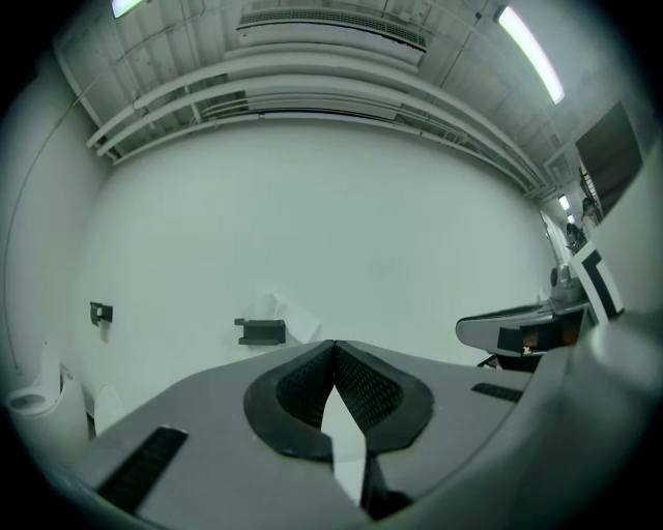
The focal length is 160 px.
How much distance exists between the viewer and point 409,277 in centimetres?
70.8

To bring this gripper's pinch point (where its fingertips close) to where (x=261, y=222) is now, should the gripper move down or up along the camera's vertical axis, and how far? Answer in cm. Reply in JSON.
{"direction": "up", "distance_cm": 25.1}

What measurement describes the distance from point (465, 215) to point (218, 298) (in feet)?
5.20

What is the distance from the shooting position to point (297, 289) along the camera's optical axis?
2.051 feet

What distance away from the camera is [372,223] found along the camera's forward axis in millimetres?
766

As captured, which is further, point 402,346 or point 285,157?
point 285,157

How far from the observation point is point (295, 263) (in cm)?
65.4

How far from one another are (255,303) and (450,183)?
1.54 metres

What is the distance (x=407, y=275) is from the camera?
71.0 cm

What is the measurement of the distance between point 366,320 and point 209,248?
769 millimetres

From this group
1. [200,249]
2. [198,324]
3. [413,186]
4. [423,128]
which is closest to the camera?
[198,324]

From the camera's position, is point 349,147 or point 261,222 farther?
point 349,147

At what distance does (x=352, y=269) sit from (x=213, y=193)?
33.32 inches

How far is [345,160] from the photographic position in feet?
2.89

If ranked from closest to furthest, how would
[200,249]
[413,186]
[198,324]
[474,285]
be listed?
[198,324]
[200,249]
[474,285]
[413,186]

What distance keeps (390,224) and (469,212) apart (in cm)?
79.4

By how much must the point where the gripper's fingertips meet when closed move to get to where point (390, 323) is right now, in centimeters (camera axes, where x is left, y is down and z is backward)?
(-24.1, 20.5, -52.4)

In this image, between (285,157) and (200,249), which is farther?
(285,157)

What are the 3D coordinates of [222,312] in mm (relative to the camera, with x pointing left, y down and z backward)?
(453, 198, -552)

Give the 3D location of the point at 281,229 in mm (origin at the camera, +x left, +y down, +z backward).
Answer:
(234, -159, -689)

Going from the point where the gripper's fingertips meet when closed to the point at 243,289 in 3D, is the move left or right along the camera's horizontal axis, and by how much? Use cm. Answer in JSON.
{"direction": "left", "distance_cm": 37.2}

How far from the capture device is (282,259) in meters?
0.65

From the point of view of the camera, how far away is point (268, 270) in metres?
0.63

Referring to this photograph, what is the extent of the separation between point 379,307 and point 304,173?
805 millimetres

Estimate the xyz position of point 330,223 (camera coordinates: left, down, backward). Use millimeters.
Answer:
(7, -196, -732)

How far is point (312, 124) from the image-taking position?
97.4 centimetres

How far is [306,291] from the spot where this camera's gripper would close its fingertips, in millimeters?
534
